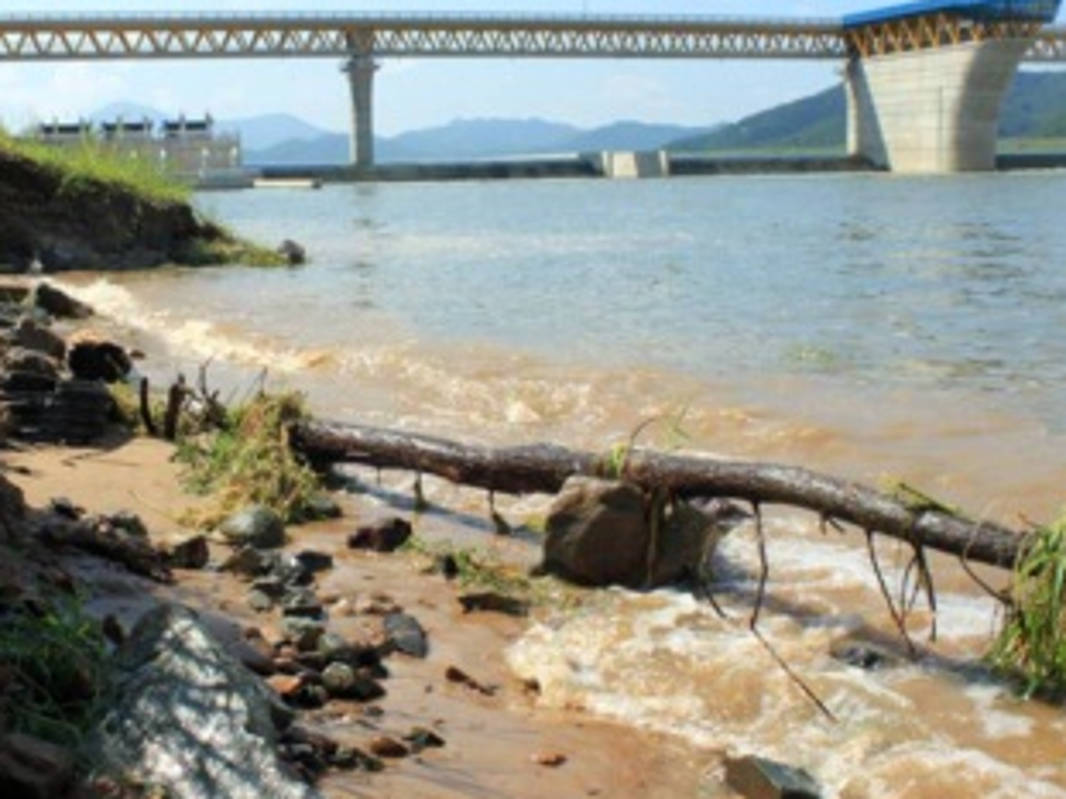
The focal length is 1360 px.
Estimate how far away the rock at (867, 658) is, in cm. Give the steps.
Opposite edges: (830, 652), (897, 661)
Actual size ≈ 26.2 cm
Size in pixels = √((897 − 830)² + (661 − 652)²) = 68 px
Depth = focal length × actual size / size in pixels = 1360 × 26.2 / 68 = 524.0 cm
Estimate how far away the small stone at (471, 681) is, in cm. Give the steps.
Opposite edges: (444, 670), (495, 692)
Actual size ≈ 20.9 cm
Size in pixels = √((495 − 444)² + (692 − 670)²) = 56 px
Depth = focal length × actual size / size in pixels = 1360 × 20.9 / 56 = 507.6 cm
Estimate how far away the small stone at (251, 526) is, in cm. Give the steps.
Opposite edges: (219, 526), (285, 526)
Actual size ≈ 33.4 cm
Size in pixels = 285 − 219 = 66 px
Depth = focal length × actual size / size in pixels = 1360 × 33.4 / 66 = 688.2 cm
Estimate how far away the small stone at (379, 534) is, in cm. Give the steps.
Opposite edges: (347, 546), (412, 528)
Actual size ≈ 35.0 cm
Size in pixels = √((412 − 347)² + (546 − 528)²) = 67 px
Depth = focal length × actual size / size in pixels = 1360 × 35.0 / 67 = 710.4 cm
